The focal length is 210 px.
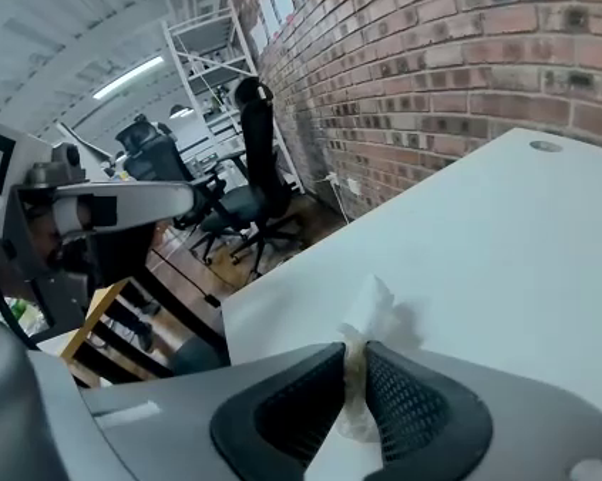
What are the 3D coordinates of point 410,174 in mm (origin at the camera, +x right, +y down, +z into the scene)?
(391, -246, 688)

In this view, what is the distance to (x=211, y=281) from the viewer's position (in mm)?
1784

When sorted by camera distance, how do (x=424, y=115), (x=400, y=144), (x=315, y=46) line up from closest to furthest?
(x=424, y=115) → (x=400, y=144) → (x=315, y=46)

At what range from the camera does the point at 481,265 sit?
12.1cm

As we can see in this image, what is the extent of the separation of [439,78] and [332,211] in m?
1.412

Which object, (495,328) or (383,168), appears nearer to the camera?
(495,328)

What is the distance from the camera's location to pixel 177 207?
163 mm

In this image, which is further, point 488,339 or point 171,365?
point 171,365

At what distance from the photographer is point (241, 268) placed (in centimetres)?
172.4

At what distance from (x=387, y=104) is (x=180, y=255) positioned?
2.569 meters

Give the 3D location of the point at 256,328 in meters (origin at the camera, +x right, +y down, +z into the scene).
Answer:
(-0.037, 0.070, 0.171)

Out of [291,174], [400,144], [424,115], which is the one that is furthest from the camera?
[291,174]

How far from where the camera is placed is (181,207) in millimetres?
165

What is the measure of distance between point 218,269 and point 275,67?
1.636 meters

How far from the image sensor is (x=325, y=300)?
163 mm

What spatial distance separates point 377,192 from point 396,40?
659 millimetres

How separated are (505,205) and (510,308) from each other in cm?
12.3

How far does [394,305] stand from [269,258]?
155.1 centimetres

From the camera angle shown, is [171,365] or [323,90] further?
[171,365]

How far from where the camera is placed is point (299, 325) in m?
0.156

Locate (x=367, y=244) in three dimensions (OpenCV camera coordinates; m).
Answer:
(0.062, 0.003, 0.192)

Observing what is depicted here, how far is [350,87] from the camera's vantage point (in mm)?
733

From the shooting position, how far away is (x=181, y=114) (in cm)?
411.1
